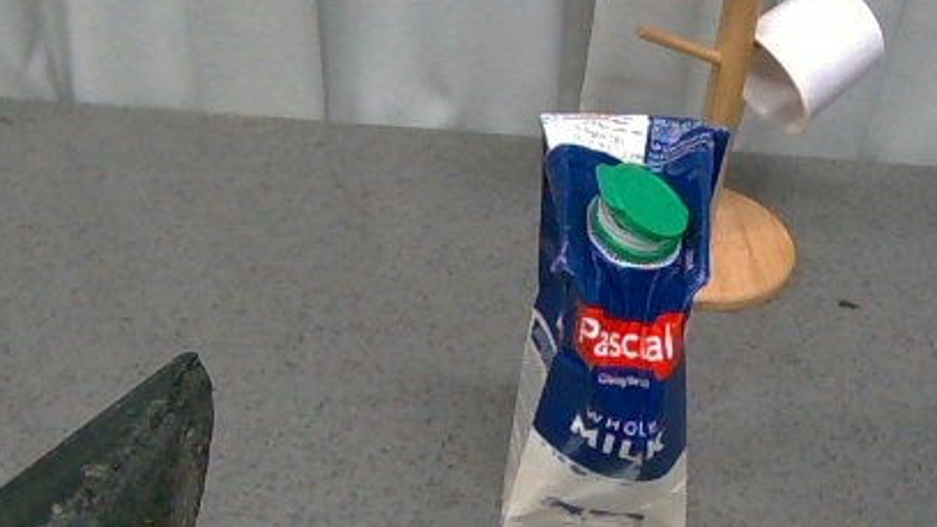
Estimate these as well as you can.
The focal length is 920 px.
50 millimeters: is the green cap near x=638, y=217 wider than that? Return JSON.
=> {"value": false}
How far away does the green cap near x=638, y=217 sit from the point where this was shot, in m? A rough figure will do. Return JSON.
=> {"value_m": 0.29}
